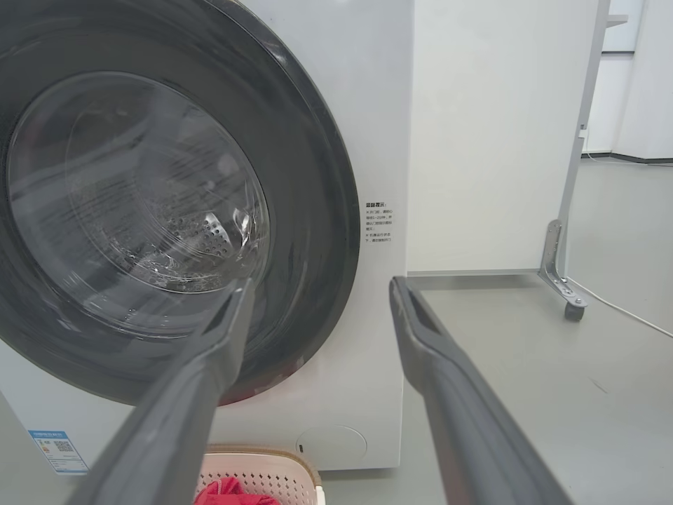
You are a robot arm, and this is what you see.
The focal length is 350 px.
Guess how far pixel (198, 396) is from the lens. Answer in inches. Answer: 2.9
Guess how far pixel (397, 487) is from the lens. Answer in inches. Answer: 21.1
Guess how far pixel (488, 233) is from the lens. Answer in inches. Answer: 39.3
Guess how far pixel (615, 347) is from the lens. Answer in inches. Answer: 31.2
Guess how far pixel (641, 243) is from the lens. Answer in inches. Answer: 53.0
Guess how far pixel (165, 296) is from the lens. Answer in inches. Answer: 18.1
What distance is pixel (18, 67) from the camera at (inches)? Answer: 12.6
